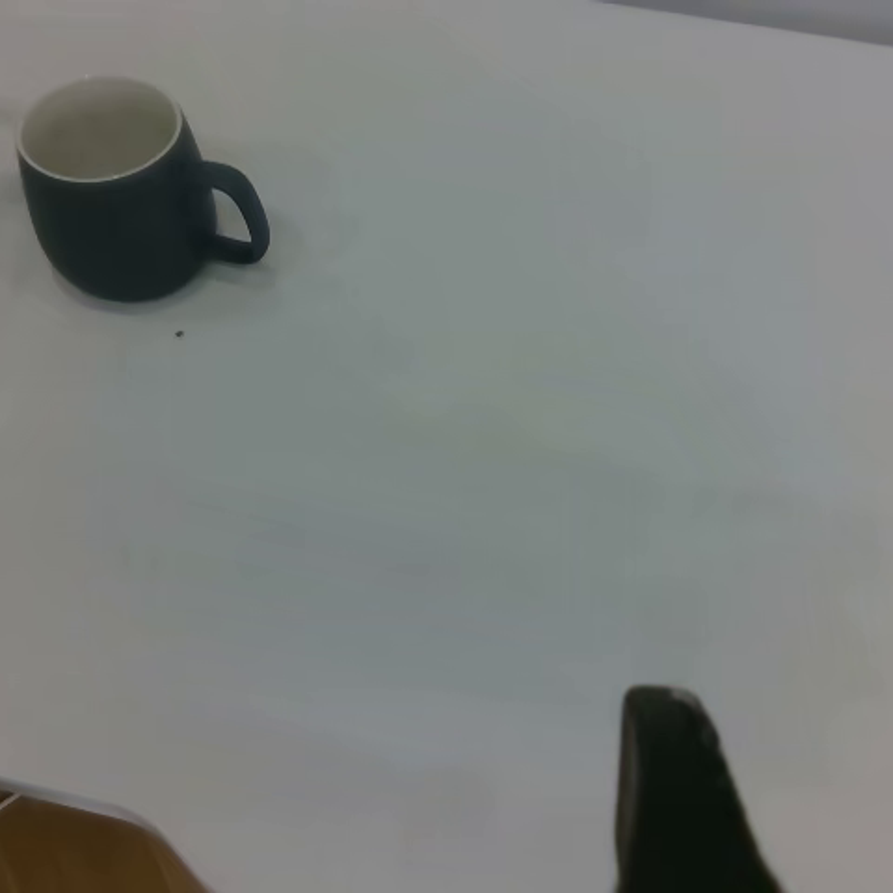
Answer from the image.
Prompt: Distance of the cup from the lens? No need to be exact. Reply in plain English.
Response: The cup is at a depth of 21 inches.

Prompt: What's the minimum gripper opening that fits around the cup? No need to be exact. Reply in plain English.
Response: Side to side, the width of the cup is about 4 inches.

